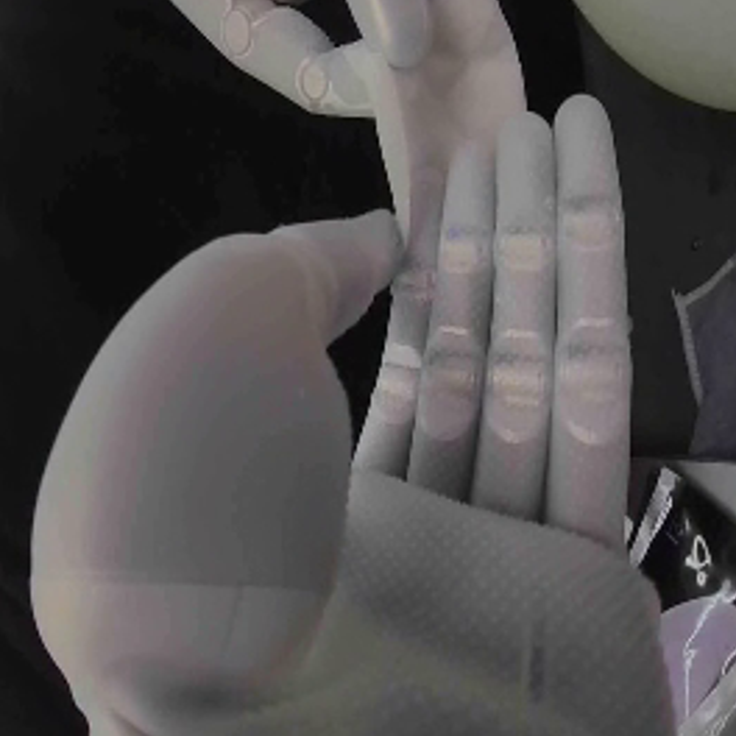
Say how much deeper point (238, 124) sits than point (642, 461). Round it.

29 cm

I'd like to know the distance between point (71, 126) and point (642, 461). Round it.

79 cm

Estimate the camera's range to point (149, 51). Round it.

46 cm

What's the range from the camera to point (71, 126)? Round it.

44 cm

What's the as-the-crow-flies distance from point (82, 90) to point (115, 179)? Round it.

16 cm

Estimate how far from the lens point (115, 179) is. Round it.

47 cm

